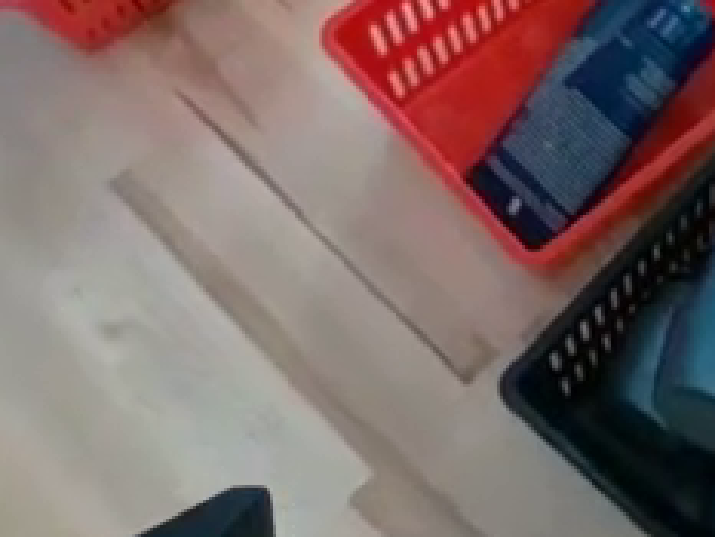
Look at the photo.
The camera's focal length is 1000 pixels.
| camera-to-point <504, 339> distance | 35.1 centimeters |
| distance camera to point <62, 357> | 38.4 centimeters |
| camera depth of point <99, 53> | 42.8 centimeters |
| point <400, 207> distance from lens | 37.7 centimeters |
